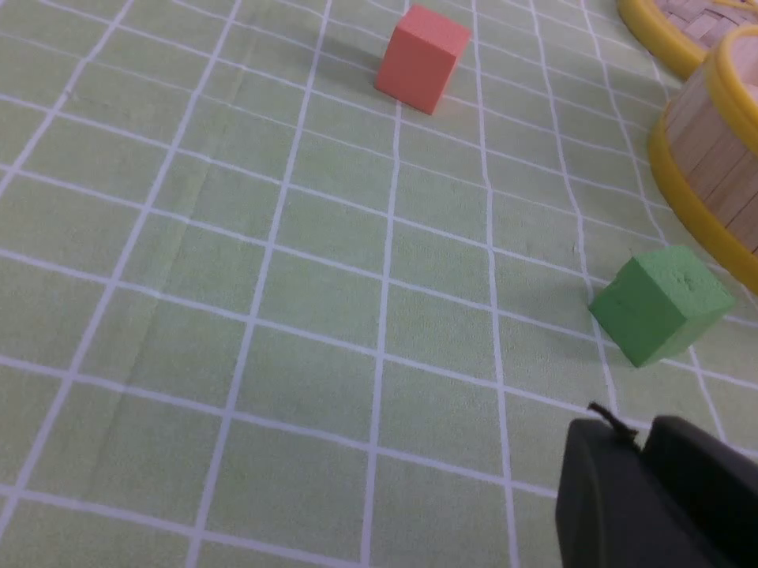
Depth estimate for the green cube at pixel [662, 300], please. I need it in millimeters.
283 millimeters

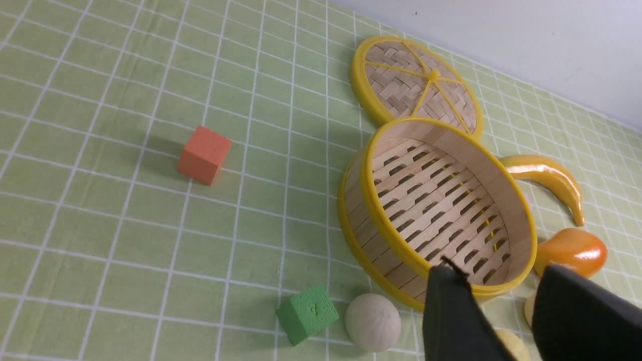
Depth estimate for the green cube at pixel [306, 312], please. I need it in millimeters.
376 millimeters

